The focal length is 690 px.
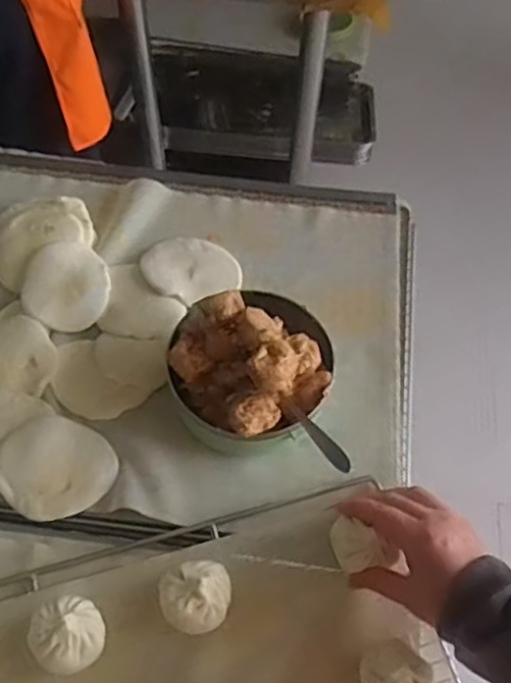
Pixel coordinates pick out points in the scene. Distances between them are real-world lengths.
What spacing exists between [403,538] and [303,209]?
38.8 cm

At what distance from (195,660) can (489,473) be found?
125.8 centimetres

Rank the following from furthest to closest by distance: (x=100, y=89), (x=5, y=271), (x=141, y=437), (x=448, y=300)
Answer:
1. (x=448, y=300)
2. (x=100, y=89)
3. (x=5, y=271)
4. (x=141, y=437)

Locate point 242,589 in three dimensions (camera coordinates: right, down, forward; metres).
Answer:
(-0.010, 0.192, 0.528)

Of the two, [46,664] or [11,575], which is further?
[11,575]

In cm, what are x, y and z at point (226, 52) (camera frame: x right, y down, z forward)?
(-7.6, -73.7, 180.4)

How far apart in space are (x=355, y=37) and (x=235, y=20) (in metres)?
0.299

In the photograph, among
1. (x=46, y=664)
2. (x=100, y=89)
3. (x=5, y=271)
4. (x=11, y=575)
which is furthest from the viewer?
(x=100, y=89)

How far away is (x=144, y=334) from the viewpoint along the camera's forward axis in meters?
0.675

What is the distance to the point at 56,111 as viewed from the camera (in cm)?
109.4

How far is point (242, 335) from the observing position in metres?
0.577

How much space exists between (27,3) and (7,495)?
28.18 inches

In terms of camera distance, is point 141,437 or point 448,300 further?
point 448,300

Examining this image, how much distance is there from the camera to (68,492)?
586 mm

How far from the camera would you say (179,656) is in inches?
19.80

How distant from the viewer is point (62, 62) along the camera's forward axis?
1.037m

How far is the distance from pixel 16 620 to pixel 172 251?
0.380 meters

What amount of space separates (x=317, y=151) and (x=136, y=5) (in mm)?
542

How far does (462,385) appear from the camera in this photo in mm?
1671

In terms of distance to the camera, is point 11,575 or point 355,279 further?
point 355,279

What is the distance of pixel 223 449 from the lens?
62.0cm

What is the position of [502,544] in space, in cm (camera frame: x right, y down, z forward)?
(52.1, 42.8, 145.3)

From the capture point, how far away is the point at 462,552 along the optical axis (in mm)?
504
